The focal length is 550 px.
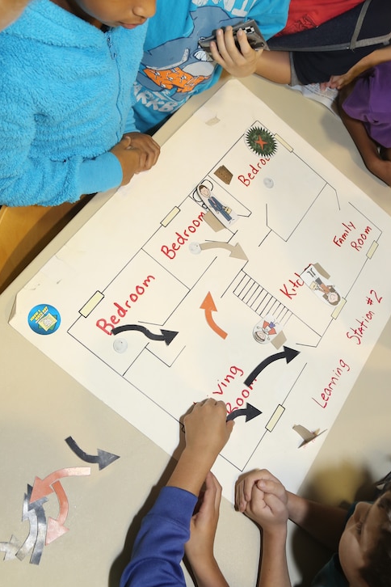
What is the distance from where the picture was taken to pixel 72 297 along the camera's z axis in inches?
29.3

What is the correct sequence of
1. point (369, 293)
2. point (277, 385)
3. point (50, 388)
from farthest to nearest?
point (369, 293), point (277, 385), point (50, 388)

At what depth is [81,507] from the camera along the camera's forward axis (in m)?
0.68

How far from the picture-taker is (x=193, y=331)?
0.80 meters

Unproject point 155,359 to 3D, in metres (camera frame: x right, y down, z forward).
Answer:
(-0.05, 0.09, 0.77)

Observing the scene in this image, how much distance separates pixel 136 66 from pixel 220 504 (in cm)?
63

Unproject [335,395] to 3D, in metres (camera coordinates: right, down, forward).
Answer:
(0.23, 0.16, 0.89)

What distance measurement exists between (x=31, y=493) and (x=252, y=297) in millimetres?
414

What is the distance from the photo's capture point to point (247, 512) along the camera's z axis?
2.51ft

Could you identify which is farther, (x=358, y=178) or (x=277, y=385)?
(x=358, y=178)

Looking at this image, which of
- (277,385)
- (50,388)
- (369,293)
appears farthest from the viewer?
(369,293)

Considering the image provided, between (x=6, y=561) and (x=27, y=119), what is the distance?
1.65ft

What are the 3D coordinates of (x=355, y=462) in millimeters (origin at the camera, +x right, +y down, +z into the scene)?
(256, 269, 879)

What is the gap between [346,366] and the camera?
36.0 inches

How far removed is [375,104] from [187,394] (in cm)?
71

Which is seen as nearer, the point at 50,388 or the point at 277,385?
the point at 50,388

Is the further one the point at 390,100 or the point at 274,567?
the point at 390,100

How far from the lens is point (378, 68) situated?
1.11 m

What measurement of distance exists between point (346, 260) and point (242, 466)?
42 centimetres

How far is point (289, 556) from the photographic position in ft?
2.63

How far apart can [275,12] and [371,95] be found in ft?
0.91

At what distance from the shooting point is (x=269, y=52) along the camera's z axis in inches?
41.6

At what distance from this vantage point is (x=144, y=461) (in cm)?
73
